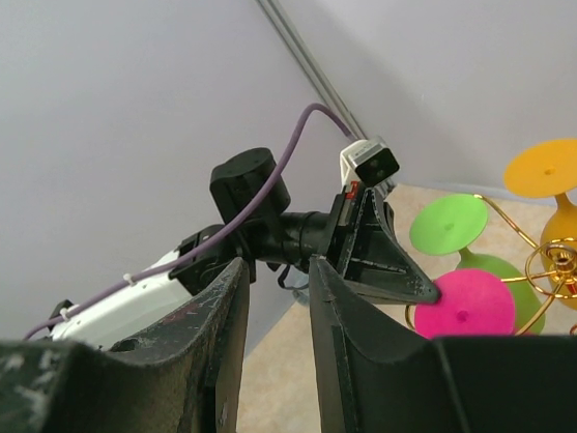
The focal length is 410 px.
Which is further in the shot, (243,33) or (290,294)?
(290,294)

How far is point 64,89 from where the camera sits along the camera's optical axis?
74.4 cm

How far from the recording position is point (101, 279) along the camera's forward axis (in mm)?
836

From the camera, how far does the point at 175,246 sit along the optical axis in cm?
89.7

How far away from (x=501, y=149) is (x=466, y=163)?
0.341 ft

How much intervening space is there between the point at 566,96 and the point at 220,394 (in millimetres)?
696

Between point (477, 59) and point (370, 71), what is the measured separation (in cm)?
24.8

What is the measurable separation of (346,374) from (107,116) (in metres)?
0.833

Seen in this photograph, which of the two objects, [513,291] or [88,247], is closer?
[513,291]

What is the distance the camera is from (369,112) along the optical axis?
965 mm

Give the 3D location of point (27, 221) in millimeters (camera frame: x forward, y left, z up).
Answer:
(755, 488, -9)

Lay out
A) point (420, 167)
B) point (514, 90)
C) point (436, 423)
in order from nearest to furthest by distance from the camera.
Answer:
point (436, 423)
point (514, 90)
point (420, 167)

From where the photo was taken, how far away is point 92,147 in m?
0.784

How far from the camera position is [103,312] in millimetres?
446

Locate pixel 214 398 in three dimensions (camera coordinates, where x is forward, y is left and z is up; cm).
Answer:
(7.8, 1.4, -3.5)

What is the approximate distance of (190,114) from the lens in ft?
2.819

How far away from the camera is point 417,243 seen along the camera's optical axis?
388 millimetres

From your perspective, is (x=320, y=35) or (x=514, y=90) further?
(x=320, y=35)

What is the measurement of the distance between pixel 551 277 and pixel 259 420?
0.653 metres

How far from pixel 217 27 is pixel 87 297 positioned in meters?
0.624

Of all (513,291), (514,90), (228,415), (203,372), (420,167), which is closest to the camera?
(203,372)

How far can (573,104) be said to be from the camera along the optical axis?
1.938 feet

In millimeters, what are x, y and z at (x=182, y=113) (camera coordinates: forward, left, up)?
(852, 223, 217)
